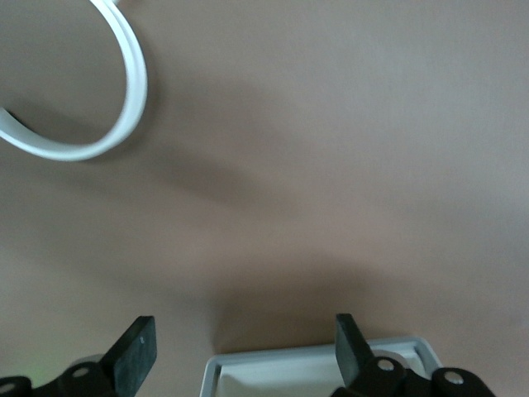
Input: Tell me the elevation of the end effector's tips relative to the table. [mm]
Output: roughly 187 mm
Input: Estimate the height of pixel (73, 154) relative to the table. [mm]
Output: roughly 20 mm
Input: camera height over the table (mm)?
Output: roughly 314 mm
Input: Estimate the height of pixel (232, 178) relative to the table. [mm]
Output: roughly 0 mm
